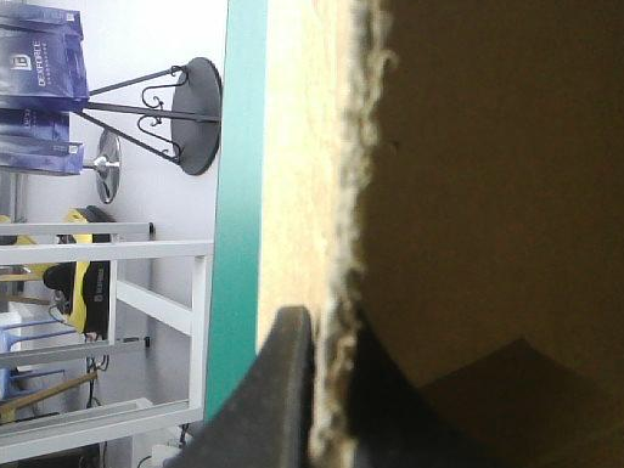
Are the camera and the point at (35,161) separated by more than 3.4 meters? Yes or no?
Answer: No
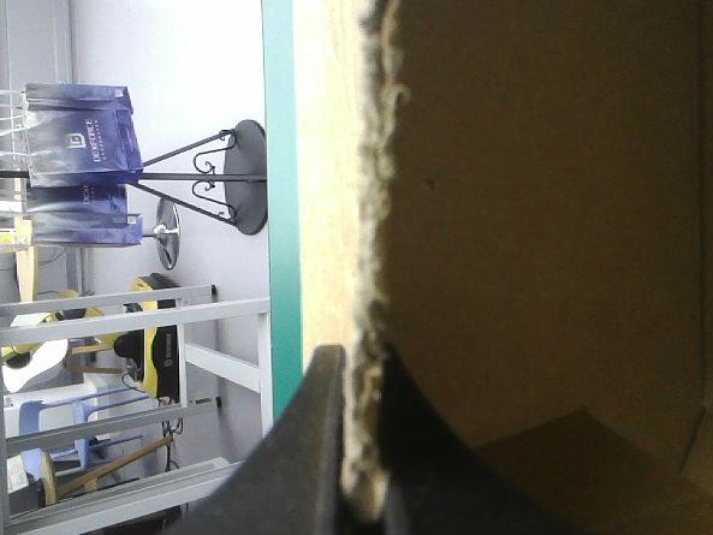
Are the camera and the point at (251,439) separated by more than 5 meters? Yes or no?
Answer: No
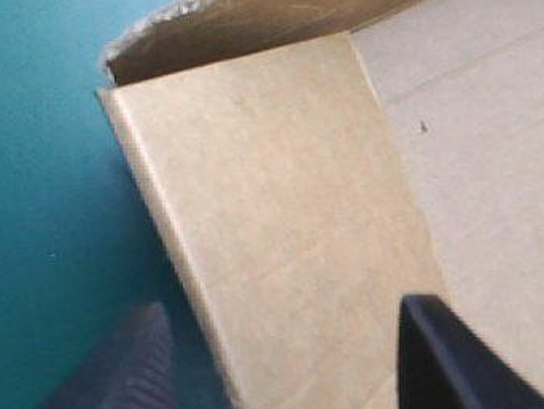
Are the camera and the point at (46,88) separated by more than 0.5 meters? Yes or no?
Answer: No
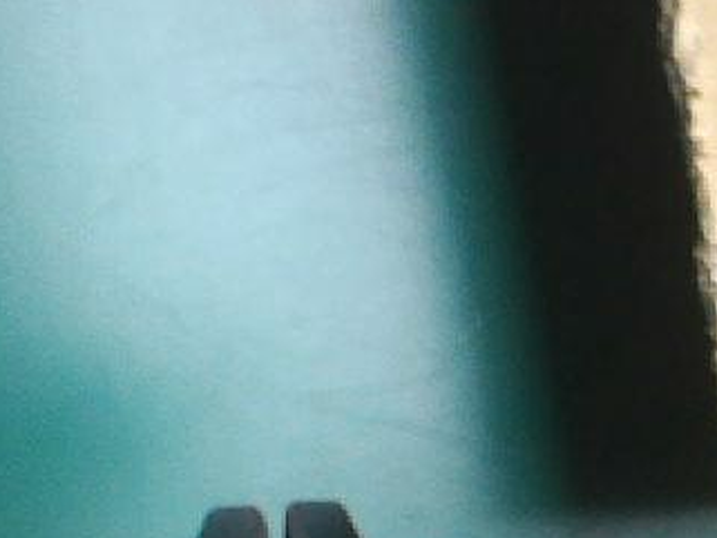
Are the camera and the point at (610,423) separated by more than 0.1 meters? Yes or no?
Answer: Yes
